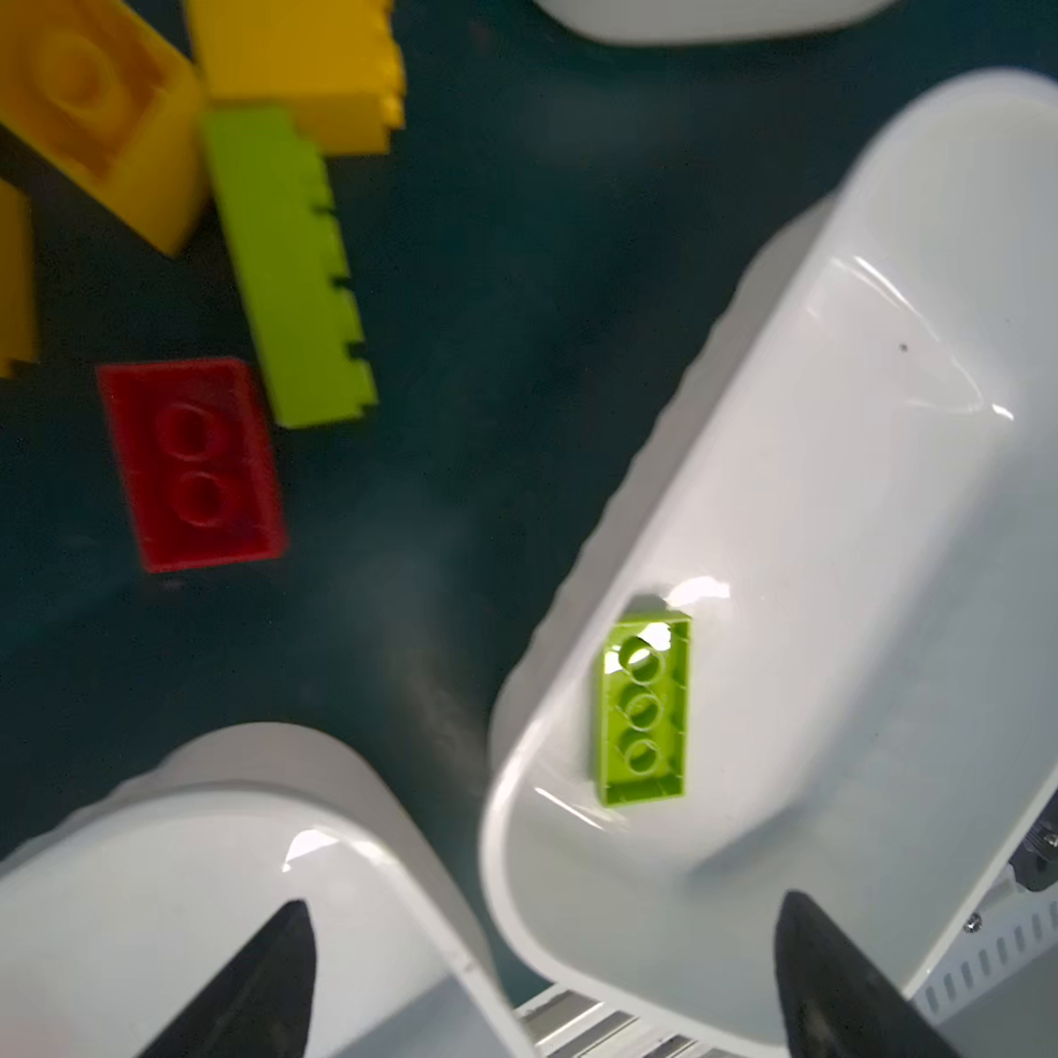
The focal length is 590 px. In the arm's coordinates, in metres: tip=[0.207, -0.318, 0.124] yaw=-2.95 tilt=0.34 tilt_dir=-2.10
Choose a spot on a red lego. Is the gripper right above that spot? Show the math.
Red lego: at (191, 438)
Where the gripper would land: (488, 758)
Gap right in the picture ≈ -0.069 m
Gap up in the picture ≈ 0.070 m
Picture right, in the arm's axes = (cos(yaw), sin(yaw)) = (cos(-2.95), sin(-2.95)) = (-0.982, -0.190)
Picture up, in the arm's axes = (-sin(yaw), cos(yaw)) = (0.190, -0.982)
Move = gap right × picture right + gap up × picture up = -0.069 × (-0.982, -0.190) + 0.070 × (0.190, -0.982) = (0.081, -0.056) m
New position = tip + move = (0.207, -0.318) + (0.081, -0.056) = (0.288, -0.374) m
Distance to move = √(0.081² + (-0.056)²) = 0.098 m
Lined up (within 0.02 m)? 0.098 ≥ 0.02, so no
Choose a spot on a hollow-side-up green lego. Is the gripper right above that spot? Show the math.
Hollow-side-up green lego: at (644, 655)
Where the gripper would land: (488, 758)
Gap right in the picture ≈ 0.062 m
Gap up in the picture ≈ 0.002 m
Picture right, in the arm's axes = (cos(yaw), sin(yaw)) = (cos(-2.95), sin(-2.95)) = (-0.982, -0.190)
Picture up, in the arm's axes = (-sin(yaw), cos(yaw)) = (0.190, -0.982)
Move = gap right × picture right + gap up × picture up = 0.062 × (-0.982, -0.190) + 0.002 × (0.190, -0.982) = (-0.061, -0.014) m
New position = tip + move = (0.207, -0.318) + (-0.061, -0.014) = (0.146, -0.332) m
Distance to move = √((-0.061)² + (-0.014)²) = 0.063 m
Lined up (within 0.02 m)? 0.063 ≥ 0.02, so no
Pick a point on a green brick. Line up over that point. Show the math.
Green brick: at (267, 167)
Where the gripper would land: (488, 758)
Gap right in the picture ≈ -0.043 m
Gap up in the picture ≈ 0.126 m
Picture right, in the arm's axes = (cos(yaw), sin(yaw)) = (cos(-2.95), sin(-2.95)) = (-0.982, -0.190)
Picture up, in the arm's axes = (-sin(yaw), cos(yaw)) = (0.190, -0.982)
Move = gap right × picture right + gap up × picture up = -0.043 × (-0.982, -0.190) + 0.126 × (0.190, -0.982) = (0.066, -0.116) m
New position = tip + move = (0.207, -0.318) + (0.066, -0.116) = (0.273, -0.434) m
Distance to move = √(0.066² + (-0.116)²) = 0.133 m
Lined up before the move (within 0.02 m)? 0.133 ≥ 0.02, so no
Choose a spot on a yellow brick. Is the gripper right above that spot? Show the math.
Yellow brick: at (309, 56)
Where the gripper would land: (488, 758)
Gap right in the picture ≈ -0.032 m
Gap up in the picture ≈ 0.148 m
Picture right, in the arm's axes = (cos(yaw), sin(yaw)) = (cos(-2.95), sin(-2.95)) = (-0.982, -0.190)
Picture up, in the arm's axes = (-sin(yaw), cos(yaw)) = (0.190, -0.982)
Move = gap right × picture right + gap up × picture up = -0.032 × (-0.982, -0.190) + 0.148 × (0.190, -0.982) = (0.060, -0.139) m
New position = tip + move = (0.207, -0.318) + (0.060, -0.139) = (0.267, -0.457) m
Distance to move = √(0.060² + (-0.139)²) = 0.151 m
Lined up (within 0.02 m)? 0.151 ≥ 0.02, so no
